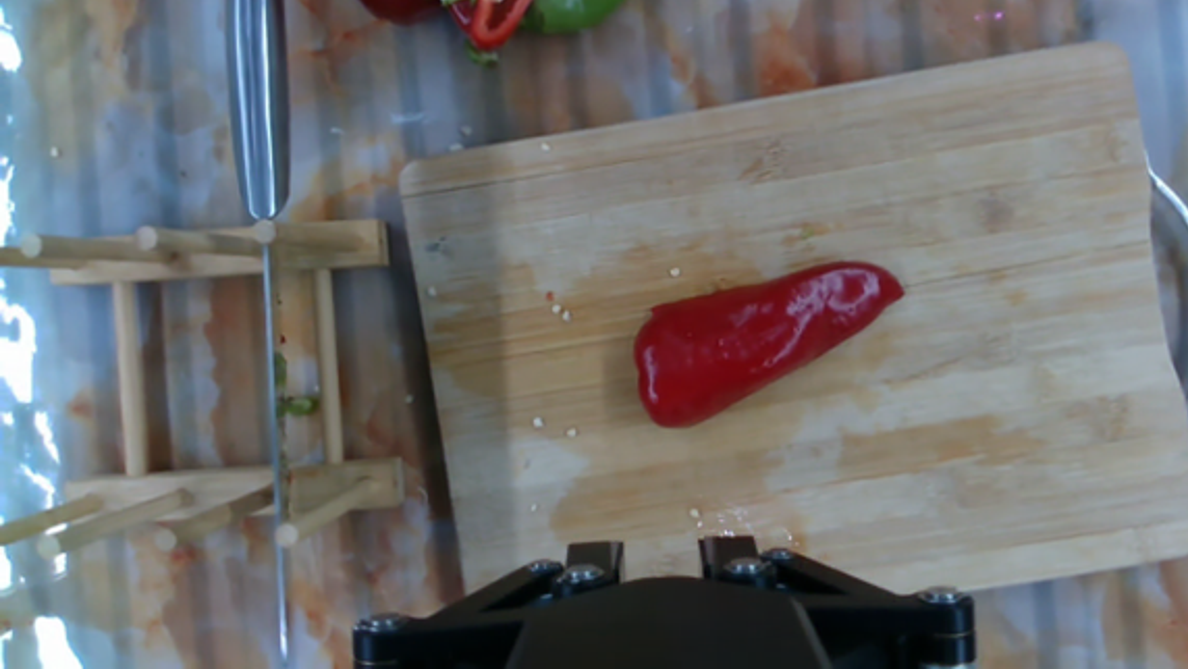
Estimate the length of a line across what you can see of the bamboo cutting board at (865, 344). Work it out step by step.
Real size ≈ 33.3 cm
Opposite edges: (439, 414), (1158, 297)
Apparent size = √((1158 − 439)² + (414 − 297)²) = 728 px
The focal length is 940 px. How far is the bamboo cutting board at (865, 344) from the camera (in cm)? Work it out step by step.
Distance from the camera = focal length × real size ÷ apparent size = 940 × 33.3 ÷ 728 = 43.0 cm
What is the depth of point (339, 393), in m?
0.455
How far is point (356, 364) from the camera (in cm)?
45.5
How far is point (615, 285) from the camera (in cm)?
43.4
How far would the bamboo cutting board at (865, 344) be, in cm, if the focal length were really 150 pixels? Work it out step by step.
Distance from the camera = focal length × real size ÷ apparent size = 150 × 33.3 ÷ 728 = 6.9 cm
